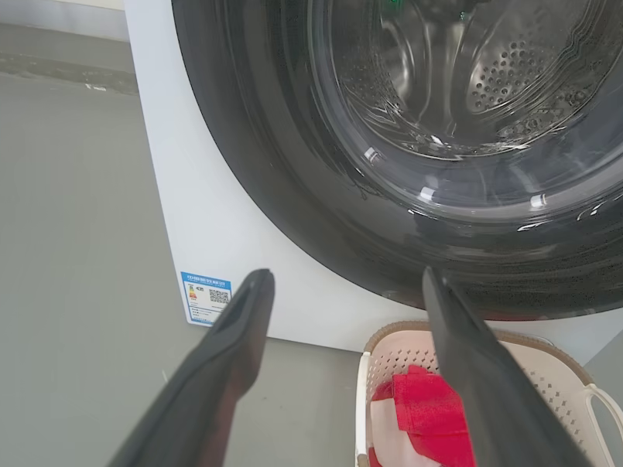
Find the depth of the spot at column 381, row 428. About 47.5 cm.
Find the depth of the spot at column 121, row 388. About 55.1 cm.
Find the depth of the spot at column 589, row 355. About 50.2 cm.
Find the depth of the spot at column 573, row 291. About 34.8 cm.
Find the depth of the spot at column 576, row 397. About 45.2 cm.
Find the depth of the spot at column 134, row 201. About 81.8 cm.
